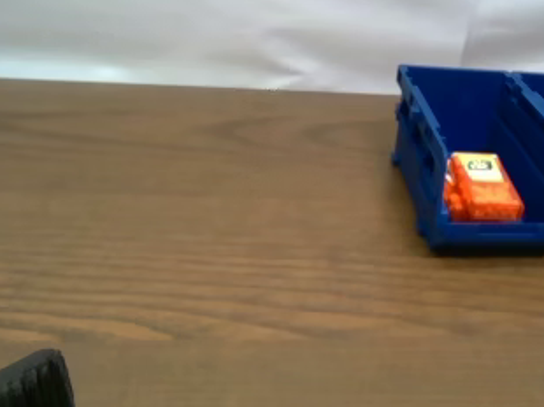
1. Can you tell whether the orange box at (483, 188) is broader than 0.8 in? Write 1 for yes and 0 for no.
1
